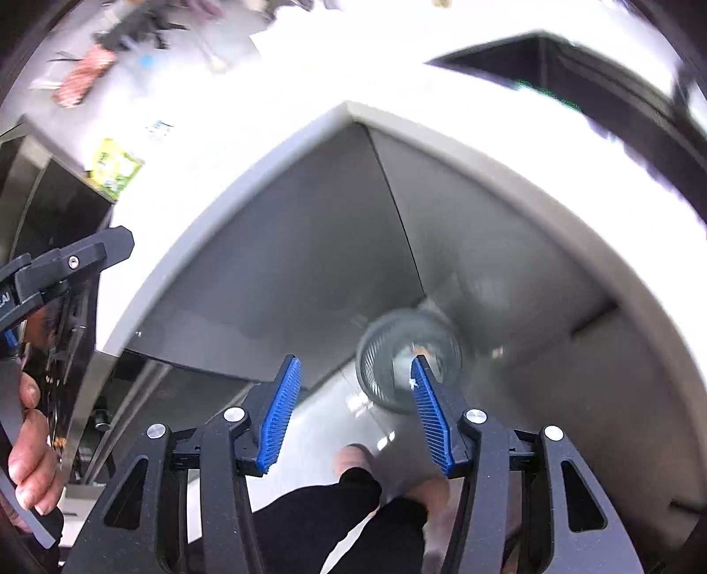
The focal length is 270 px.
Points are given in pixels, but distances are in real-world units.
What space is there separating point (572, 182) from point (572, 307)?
142 mm

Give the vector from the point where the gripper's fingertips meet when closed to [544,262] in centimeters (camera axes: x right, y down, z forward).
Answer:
(17.6, -7.3, 7.9)

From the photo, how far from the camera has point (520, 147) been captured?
0.464 ft

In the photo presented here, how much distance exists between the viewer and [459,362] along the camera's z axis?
64.5 cm

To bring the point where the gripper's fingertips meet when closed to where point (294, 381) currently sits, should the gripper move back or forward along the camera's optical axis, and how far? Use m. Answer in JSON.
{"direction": "back", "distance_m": 0.021}

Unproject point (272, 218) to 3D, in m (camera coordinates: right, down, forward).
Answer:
(-0.110, -0.110, 0.342)

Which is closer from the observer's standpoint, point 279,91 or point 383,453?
point 279,91

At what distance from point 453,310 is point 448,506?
63.8cm

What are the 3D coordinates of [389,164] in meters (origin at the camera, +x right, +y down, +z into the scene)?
(0.050, -0.195, 0.350)

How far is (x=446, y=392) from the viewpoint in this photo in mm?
90

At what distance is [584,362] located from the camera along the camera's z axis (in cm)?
23.6

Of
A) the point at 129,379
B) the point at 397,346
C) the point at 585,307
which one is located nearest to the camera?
the point at 585,307

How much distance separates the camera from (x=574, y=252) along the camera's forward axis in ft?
0.497

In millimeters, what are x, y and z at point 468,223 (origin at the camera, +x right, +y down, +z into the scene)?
(135, -93, 296)

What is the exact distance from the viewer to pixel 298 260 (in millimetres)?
435

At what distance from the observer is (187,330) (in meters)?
0.381

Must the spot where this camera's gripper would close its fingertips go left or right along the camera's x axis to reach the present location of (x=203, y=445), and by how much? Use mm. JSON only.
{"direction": "left", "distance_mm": 42}

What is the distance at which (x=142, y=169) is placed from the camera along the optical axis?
1.648 ft

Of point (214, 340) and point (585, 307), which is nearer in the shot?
point (585, 307)

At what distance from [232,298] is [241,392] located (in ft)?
1.249

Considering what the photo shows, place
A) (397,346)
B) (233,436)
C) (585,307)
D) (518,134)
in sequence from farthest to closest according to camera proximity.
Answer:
(397,346), (585,307), (518,134), (233,436)

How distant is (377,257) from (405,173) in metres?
0.252

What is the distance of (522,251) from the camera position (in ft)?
0.766

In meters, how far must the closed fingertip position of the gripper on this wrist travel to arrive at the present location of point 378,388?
0.643

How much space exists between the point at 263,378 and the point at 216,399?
14.2cm

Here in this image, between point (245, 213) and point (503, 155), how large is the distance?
287 millimetres

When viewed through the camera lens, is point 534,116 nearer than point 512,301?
Yes
